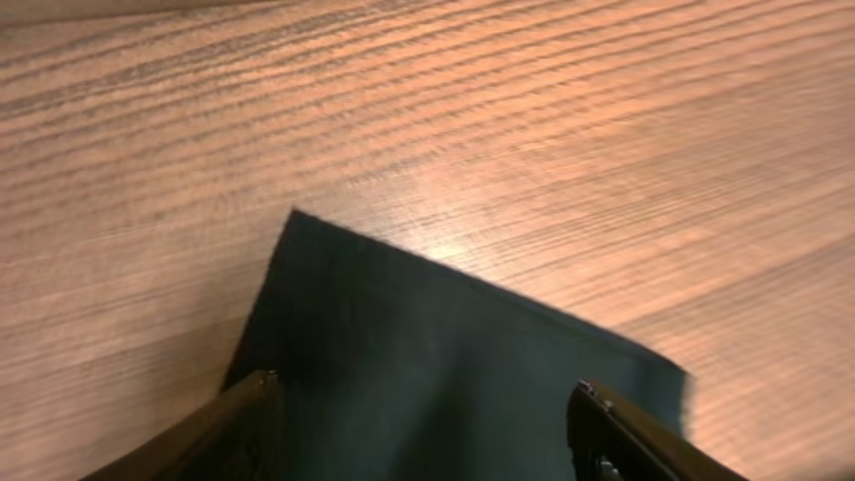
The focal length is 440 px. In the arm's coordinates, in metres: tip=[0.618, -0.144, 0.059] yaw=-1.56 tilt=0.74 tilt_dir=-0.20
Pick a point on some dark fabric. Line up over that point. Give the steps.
Dark fabric: at (429, 365)
Going straight down, the gripper lands at: (394, 381)
Gap right in the picture ≈ 0.012 m
Gap up in the picture ≈ 0.006 m
Picture right, in the arm's axes = (cos(yaw), sin(yaw)) = (cos(-1.56), sin(-1.56)) = (0.011, -1.000)
Picture up, in the arm's axes = (-sin(yaw), cos(yaw)) = (1.000, 0.011)
Move = gap right × picture right + gap up × picture up = 0.012 × (0.011, -1.000) + 0.006 × (1.000, 0.011) = (0.006, -0.012) m
Goal = tip + move = (0.618, -0.144) + (0.006, -0.012) = (0.624, -0.156) m
Length of the move = √(0.006² + (-0.012)²) = 0.013 m
Lined up already (within 0.02 m)? 0.013 < 0.02, so yes
